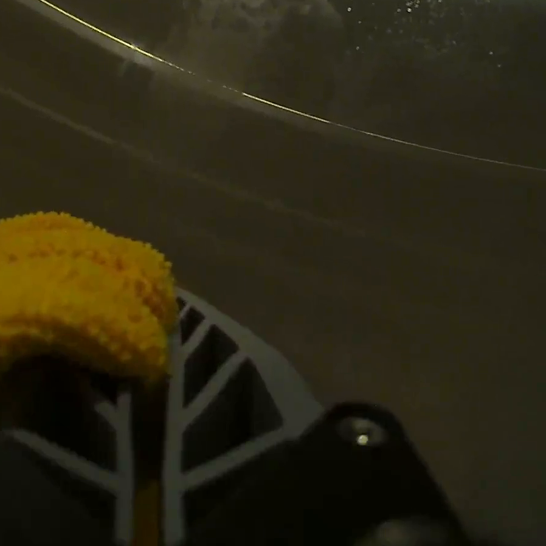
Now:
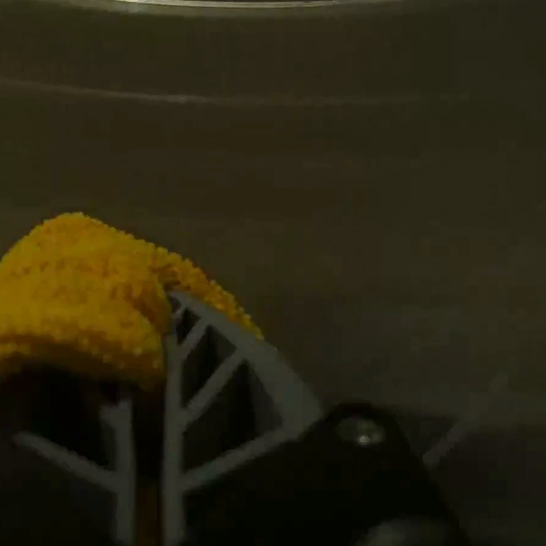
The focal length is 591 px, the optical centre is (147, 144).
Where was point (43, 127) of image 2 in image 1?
out of view
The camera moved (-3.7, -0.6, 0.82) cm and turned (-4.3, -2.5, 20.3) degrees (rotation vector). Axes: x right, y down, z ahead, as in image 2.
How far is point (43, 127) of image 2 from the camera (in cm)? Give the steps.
In image 1: out of view, so can't triangulate
Depth ≈ 13.9 cm
